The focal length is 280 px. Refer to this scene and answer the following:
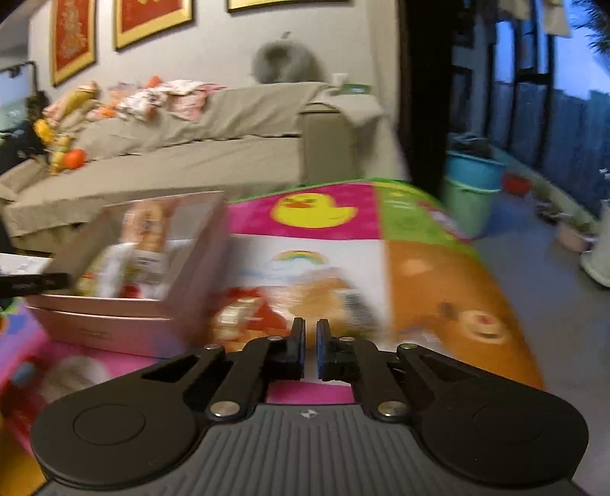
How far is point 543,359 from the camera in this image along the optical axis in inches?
28.88

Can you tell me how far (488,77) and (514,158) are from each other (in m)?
1.275

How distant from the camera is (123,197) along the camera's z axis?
0.911 meters

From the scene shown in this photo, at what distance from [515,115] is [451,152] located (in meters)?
2.283

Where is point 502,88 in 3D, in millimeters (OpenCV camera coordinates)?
(2356, -2039, 2393)

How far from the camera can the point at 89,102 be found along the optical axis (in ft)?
4.471

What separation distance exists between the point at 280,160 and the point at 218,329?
822 millimetres

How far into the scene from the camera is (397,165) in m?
0.699

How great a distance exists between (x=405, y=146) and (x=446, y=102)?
321 millimetres

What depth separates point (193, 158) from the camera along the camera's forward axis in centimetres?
101.6

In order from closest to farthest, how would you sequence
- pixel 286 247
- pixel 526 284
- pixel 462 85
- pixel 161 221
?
pixel 161 221 < pixel 286 247 < pixel 526 284 < pixel 462 85

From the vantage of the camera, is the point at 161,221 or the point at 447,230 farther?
the point at 447,230

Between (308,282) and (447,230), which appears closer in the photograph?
(308,282)

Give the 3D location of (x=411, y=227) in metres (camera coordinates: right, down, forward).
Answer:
(0.138, -0.039, 0.365)

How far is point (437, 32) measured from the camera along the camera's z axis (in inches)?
31.31

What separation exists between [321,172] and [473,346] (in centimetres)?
67.3

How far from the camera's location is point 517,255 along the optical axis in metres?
1.244

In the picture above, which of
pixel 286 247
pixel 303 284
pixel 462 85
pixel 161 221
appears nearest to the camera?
pixel 303 284

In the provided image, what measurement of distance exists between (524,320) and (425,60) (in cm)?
111.6

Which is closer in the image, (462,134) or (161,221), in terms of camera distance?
(161,221)

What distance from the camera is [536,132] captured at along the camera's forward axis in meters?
1.949

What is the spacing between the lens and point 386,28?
2.609 feet

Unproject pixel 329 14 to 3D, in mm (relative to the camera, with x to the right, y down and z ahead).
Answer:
(111, -1281, 1094)
